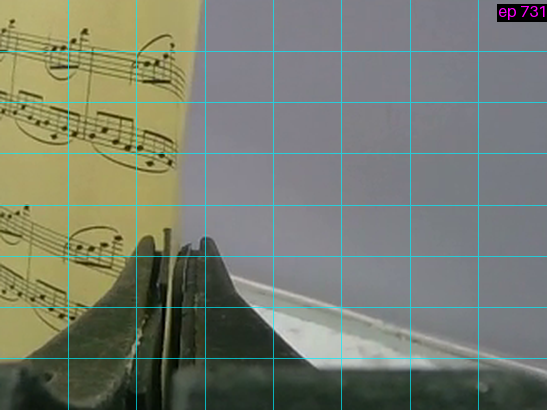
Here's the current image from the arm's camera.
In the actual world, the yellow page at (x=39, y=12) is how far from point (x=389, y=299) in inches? It comes to 28.7 inches.
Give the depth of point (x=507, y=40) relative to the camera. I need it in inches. 22.9 inches, roughly.
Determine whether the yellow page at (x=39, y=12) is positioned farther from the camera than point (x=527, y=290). no
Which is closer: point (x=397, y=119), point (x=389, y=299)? Going with point (x=397, y=119).
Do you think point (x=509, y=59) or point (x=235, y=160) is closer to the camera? Point (x=509, y=59), by the look of it.
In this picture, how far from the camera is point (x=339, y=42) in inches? About 25.8 inches from the camera.
